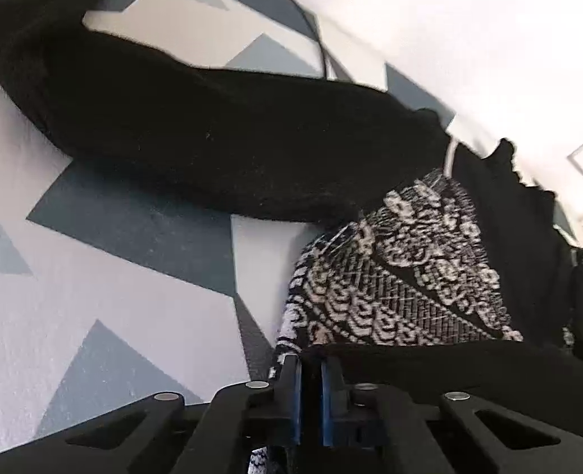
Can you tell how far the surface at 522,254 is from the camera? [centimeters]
~35.5 cm
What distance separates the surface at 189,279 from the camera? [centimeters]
~19.2 cm
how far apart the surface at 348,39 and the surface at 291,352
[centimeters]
~36.4 cm
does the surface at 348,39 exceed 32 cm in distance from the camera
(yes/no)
yes
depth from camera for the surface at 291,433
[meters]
~0.091 m
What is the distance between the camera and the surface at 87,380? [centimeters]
~14.5 cm
